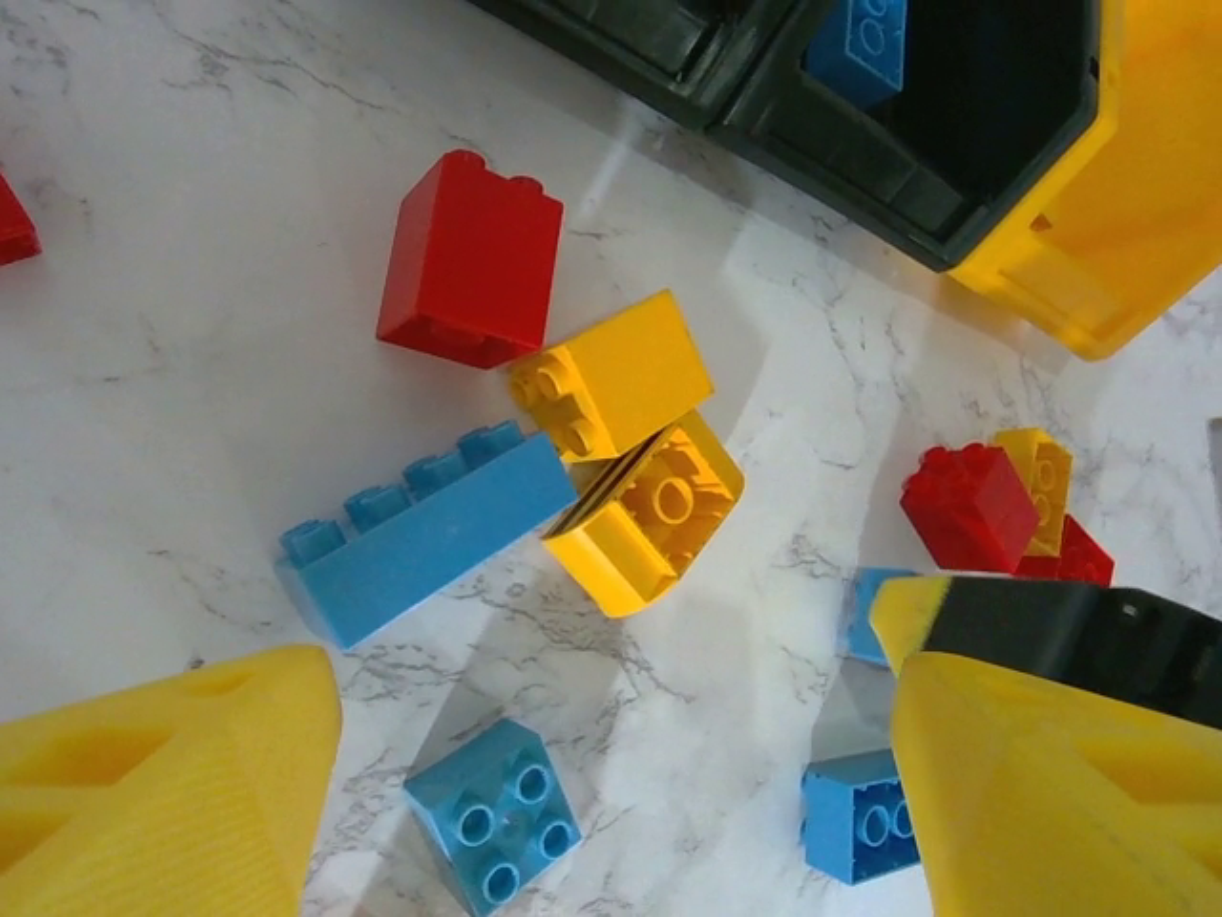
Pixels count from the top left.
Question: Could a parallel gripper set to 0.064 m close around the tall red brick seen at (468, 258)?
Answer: yes

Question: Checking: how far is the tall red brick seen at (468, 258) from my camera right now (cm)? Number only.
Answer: 17.0

